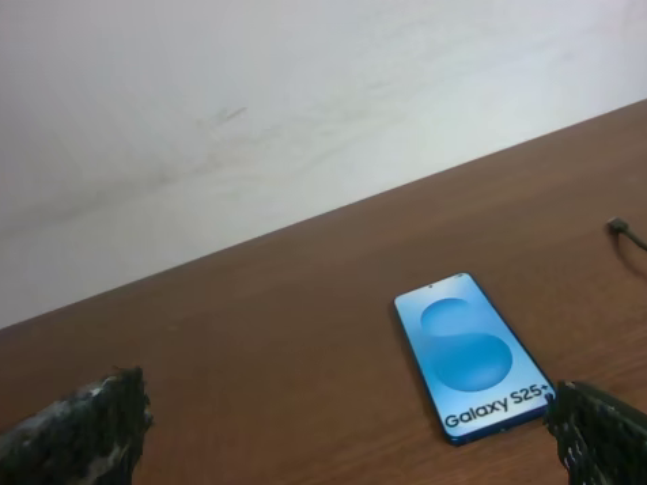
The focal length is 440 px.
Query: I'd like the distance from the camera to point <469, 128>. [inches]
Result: 24.0 inches
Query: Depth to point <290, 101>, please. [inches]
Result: 22.7 inches
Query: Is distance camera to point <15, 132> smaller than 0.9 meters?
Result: yes
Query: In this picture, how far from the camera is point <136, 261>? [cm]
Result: 65.4 centimeters
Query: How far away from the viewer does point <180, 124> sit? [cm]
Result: 58.0 centimeters
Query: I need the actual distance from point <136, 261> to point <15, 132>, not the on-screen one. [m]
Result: 0.214 meters
